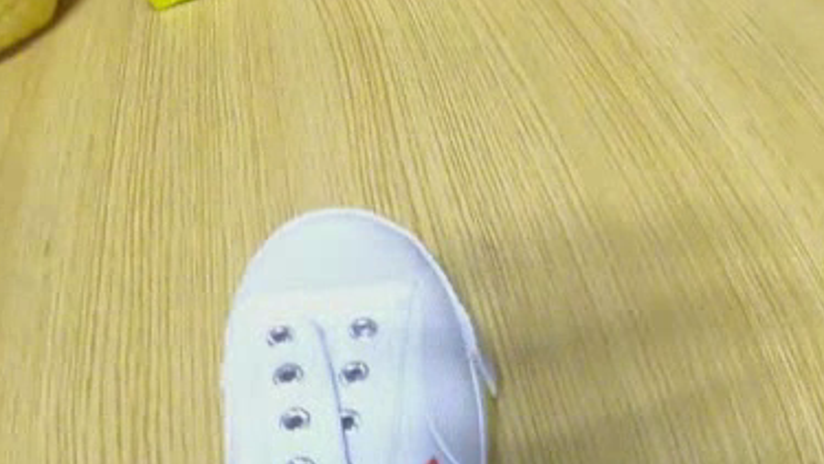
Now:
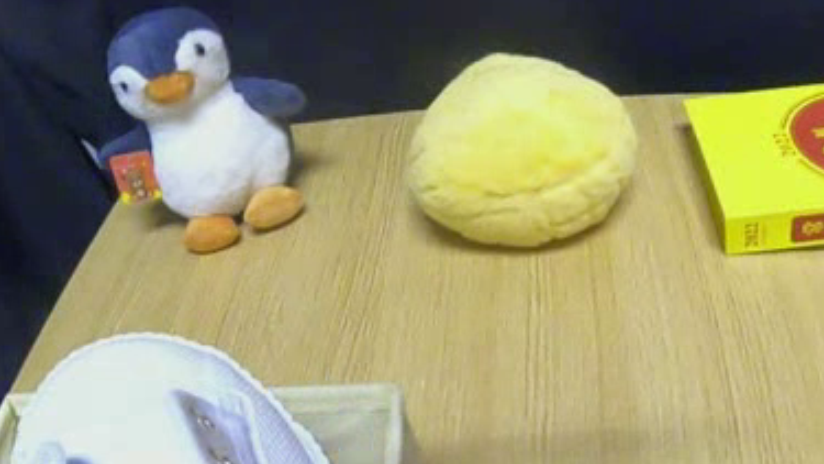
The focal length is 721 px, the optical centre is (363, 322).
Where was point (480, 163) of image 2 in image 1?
out of view
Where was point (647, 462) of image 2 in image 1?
[27, 227]
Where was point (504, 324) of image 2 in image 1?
out of view
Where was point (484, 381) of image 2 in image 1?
out of view
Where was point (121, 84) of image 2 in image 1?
out of view
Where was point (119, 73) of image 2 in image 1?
out of view
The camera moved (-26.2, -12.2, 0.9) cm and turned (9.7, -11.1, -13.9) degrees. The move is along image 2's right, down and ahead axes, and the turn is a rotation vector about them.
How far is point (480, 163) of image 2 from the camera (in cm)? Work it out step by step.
Match in image 1: out of view, so can't triangulate
Estimated depth: about 46.8 cm
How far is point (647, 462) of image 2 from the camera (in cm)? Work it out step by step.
Match in image 1: (27, 227)
Lens distortion: too large to triangulate
Estimated depth: about 38.7 cm
